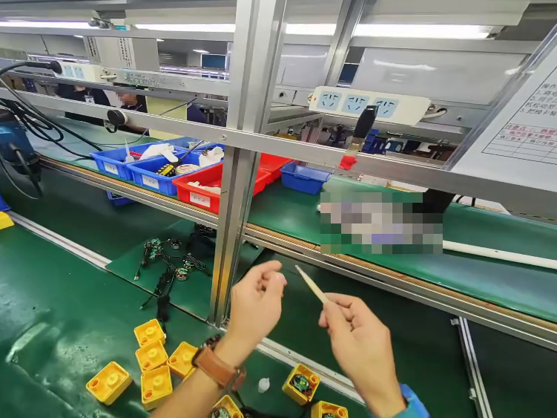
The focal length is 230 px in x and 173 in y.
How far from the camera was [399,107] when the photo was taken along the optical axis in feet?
1.179

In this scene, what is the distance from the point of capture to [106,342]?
61.8cm

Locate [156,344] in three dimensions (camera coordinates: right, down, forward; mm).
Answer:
(-309, 451, 585)

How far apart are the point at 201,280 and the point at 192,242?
0.766 feet

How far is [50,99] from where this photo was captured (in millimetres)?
350

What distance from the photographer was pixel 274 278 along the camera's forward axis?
1.164 feet

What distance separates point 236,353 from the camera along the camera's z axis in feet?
0.956

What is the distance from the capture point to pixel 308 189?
60.3 centimetres

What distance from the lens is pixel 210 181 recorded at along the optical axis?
0.451 meters

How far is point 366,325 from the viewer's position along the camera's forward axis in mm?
311

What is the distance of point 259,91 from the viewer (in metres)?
0.242

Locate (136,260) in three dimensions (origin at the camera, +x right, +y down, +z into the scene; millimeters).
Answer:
(-529, 251, 823)

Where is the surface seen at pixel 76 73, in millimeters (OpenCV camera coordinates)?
(-513, -456, 500)
